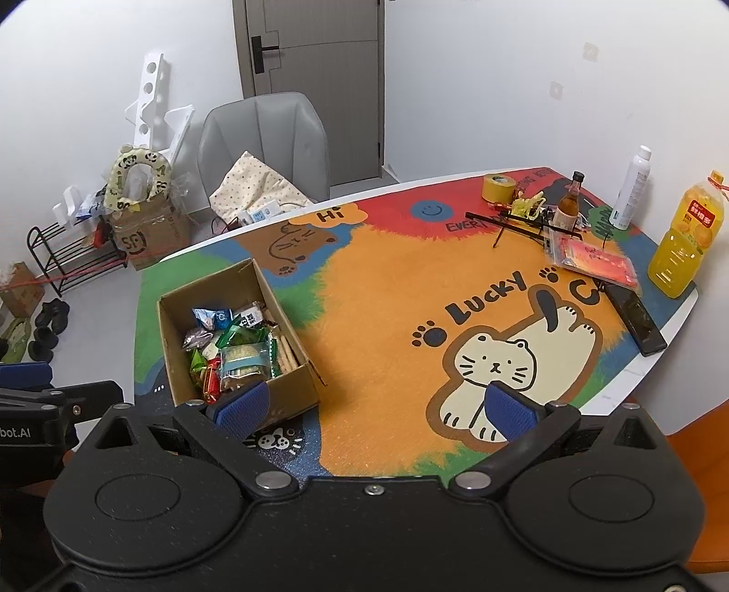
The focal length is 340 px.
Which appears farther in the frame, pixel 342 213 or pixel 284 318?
pixel 342 213

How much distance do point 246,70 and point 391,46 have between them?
0.870 meters

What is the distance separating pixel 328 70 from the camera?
5.647 ft

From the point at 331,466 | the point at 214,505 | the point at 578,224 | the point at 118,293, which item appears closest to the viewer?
the point at 214,505

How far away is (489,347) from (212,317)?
1.315 ft

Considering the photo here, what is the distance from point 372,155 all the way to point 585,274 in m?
1.982

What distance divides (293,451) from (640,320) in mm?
618

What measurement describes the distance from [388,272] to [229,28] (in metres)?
1.813

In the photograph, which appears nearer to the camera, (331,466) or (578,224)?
(331,466)

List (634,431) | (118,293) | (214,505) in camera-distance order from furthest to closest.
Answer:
(118,293) > (634,431) > (214,505)

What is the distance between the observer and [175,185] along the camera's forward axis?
156.7 centimetres

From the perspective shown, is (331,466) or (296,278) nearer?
(331,466)

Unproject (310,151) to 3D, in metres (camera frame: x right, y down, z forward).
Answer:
(-0.225, -0.529, 1.113)

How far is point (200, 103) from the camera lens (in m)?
1.537

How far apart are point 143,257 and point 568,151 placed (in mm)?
2168

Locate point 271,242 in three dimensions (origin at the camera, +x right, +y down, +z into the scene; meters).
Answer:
(-0.206, -0.118, 0.659)

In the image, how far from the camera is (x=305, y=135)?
1.090 meters

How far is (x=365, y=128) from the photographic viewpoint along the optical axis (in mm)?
2103

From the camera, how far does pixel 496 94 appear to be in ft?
3.583

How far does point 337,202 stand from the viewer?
756 millimetres

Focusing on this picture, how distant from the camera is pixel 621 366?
43.8cm

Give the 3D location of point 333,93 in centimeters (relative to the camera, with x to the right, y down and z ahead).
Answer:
(-25.2, -130.4, 184.4)

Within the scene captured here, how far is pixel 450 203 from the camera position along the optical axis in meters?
0.755
